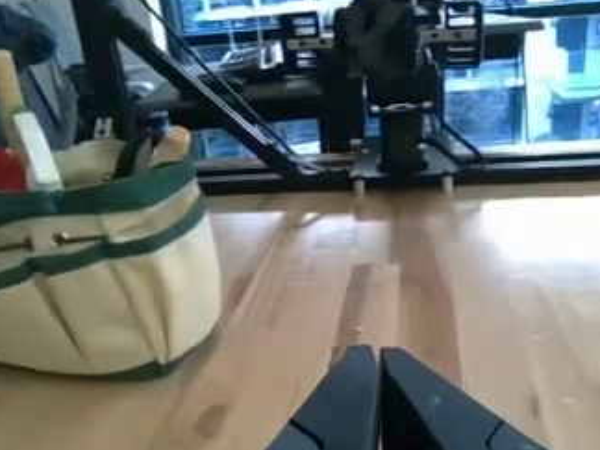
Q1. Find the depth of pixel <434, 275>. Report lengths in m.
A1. 0.513

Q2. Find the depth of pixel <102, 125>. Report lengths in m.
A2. 0.785

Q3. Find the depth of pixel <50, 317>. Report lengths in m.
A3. 0.380

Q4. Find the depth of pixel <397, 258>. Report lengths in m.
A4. 0.554

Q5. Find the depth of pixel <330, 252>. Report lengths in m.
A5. 0.580

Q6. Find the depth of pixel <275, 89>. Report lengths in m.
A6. 1.180

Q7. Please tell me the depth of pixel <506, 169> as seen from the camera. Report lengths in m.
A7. 0.719

